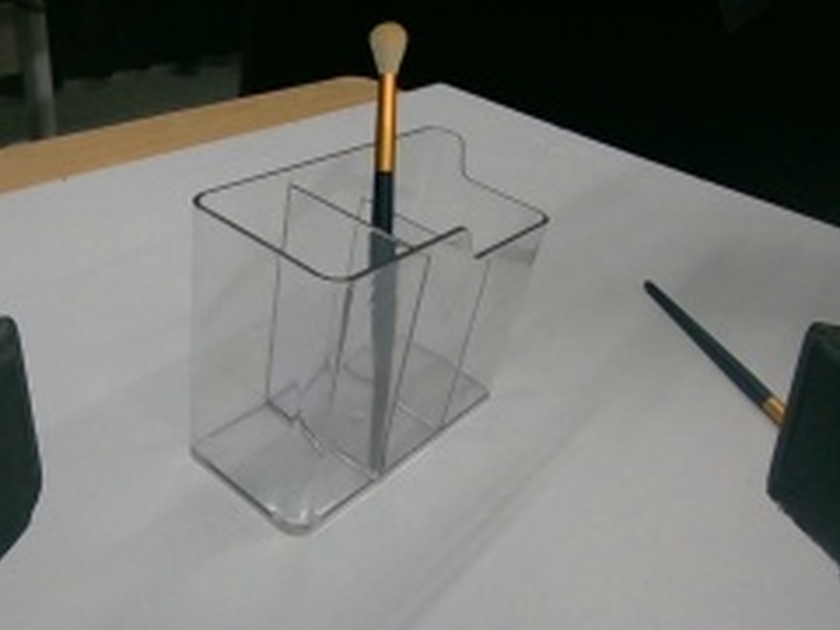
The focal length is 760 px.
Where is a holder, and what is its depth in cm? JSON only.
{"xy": [341, 344], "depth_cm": 21.2}
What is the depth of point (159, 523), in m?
0.256
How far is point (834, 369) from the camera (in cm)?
7.3
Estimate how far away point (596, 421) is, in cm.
33.6
